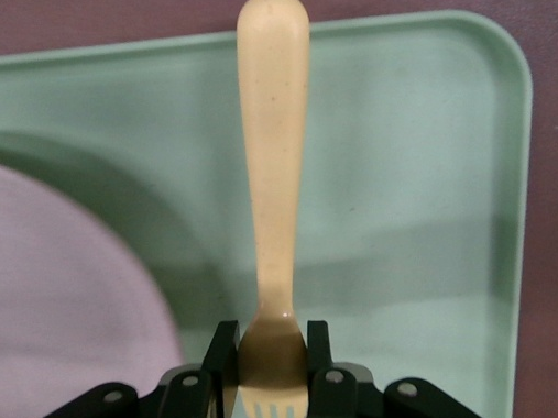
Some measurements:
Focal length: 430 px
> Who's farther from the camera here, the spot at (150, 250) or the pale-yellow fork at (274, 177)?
spot at (150, 250)
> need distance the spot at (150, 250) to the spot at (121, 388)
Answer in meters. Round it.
0.09
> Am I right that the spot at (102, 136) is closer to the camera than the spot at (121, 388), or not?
No
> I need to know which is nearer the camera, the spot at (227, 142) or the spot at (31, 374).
spot at (227, 142)
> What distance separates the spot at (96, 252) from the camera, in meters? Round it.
0.19
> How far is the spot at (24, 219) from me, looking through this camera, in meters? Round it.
0.19
